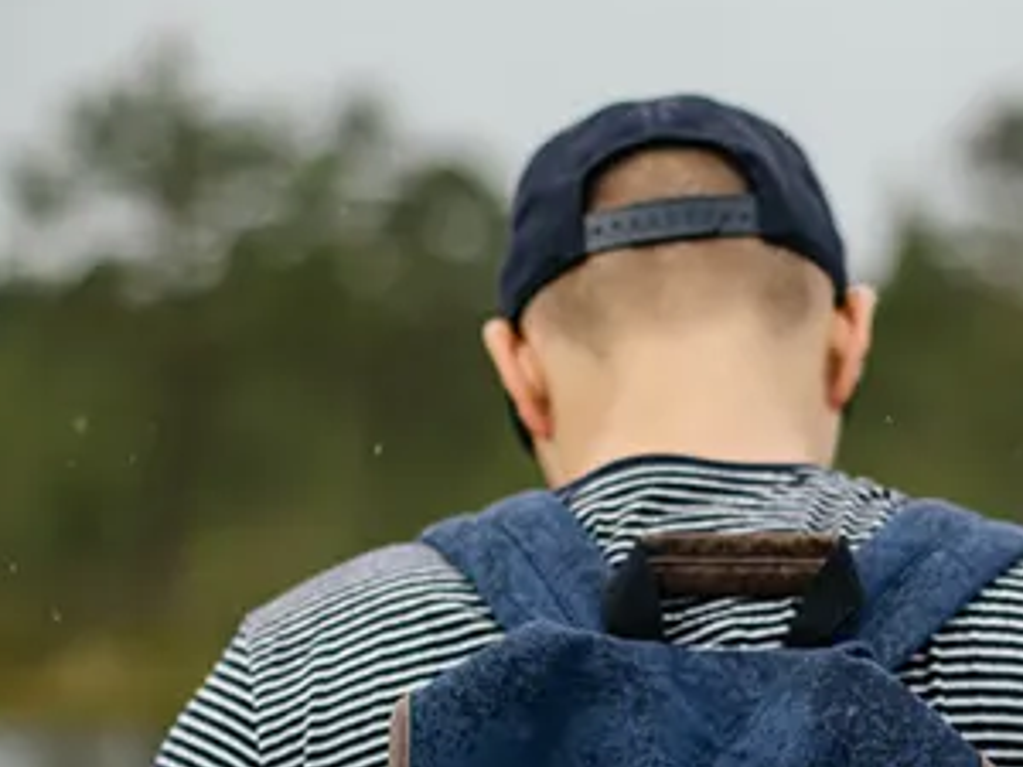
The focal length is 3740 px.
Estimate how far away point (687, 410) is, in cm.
169.8
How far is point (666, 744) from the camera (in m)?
1.528
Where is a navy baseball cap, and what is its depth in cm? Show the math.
Position in the image: (663, 219)
Opposite edges: (513, 209), (816, 178)
Apparent span = sqrt((816 - 513)^2 + (209 - 178)^2) = 305 px
Real span: about 14.4 cm
Distance = focal length * real span / apparent span = 3740 * 14.4 / 305 = 176.6 cm
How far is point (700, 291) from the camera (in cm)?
173.4
